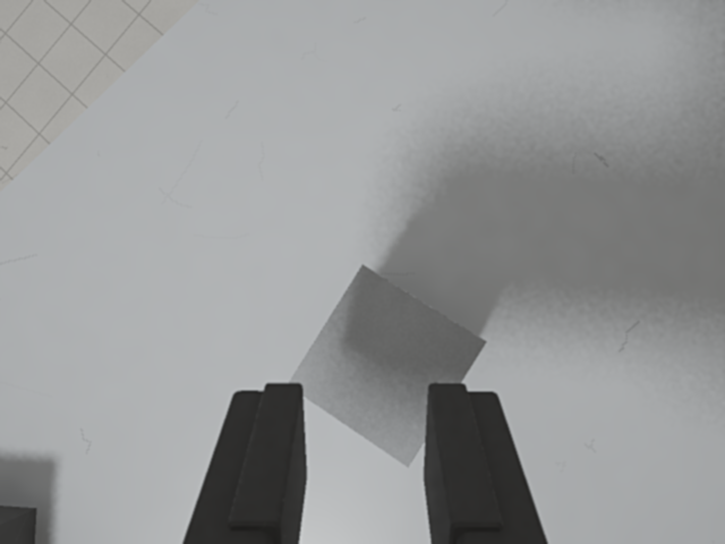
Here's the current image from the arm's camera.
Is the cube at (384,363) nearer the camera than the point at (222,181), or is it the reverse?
cube at (384,363)
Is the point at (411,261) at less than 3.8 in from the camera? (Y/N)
N
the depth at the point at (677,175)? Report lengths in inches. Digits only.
7.6
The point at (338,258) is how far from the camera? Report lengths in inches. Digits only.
8.2
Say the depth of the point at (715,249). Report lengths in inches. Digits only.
7.5
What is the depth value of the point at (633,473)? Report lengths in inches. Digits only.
7.4
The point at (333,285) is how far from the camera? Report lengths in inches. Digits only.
8.2
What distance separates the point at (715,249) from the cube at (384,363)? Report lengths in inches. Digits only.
4.6
